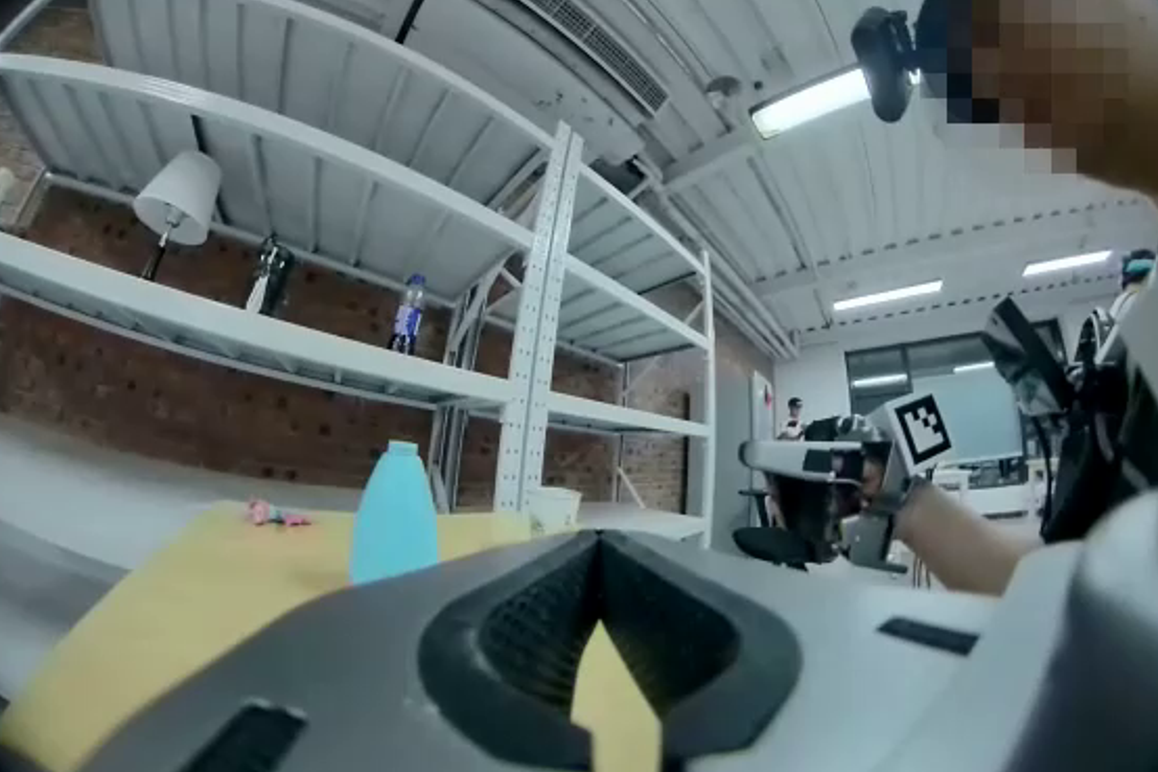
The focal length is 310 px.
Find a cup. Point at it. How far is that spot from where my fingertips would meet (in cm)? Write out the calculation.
Where the fingertips would meet: pixel (624, 521), depth ≈ 11.0 cm
Cup: pixel (554, 511), depth ≈ 40.2 cm
Ahead = object depth - fingertip depth = 40.2 - 11.0 = 29.2 cm
Right of the fingertips ≈ -7.2 cm
Down from the fingertips ≈ 12.8 cm
Total distance = √(ahead² + right² + down²) = √(29.2² + (-7.2)² + 12.8²) = 32.7 cm
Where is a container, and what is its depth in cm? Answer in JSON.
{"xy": [398, 511], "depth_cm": 22.3}
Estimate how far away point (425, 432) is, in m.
1.15
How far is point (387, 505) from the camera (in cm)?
22.0
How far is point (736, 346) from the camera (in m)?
3.67
